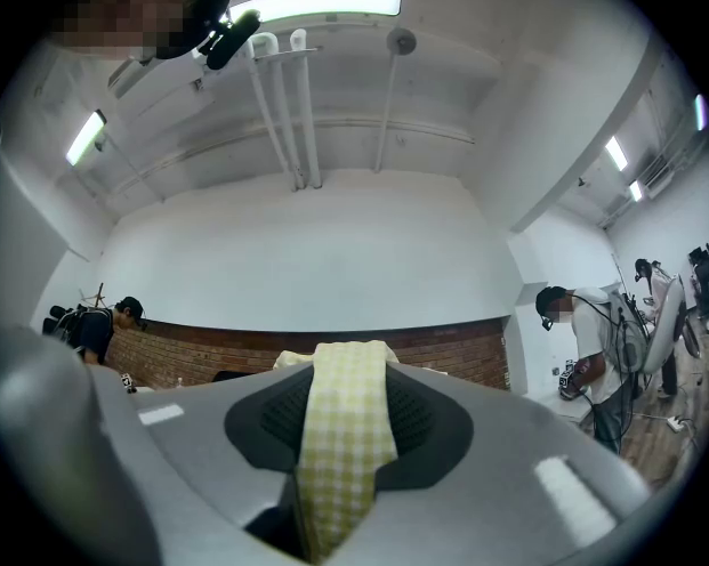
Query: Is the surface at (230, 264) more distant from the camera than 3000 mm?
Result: no
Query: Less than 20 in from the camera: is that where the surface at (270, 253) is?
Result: no
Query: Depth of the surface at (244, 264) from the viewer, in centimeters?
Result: It's about 126.6 cm away.
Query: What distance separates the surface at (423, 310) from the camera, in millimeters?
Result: 1193 mm.
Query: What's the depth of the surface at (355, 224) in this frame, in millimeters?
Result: Approximately 1430 mm.
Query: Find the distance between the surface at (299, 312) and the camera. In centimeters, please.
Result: I'd estimate 116.1 cm.
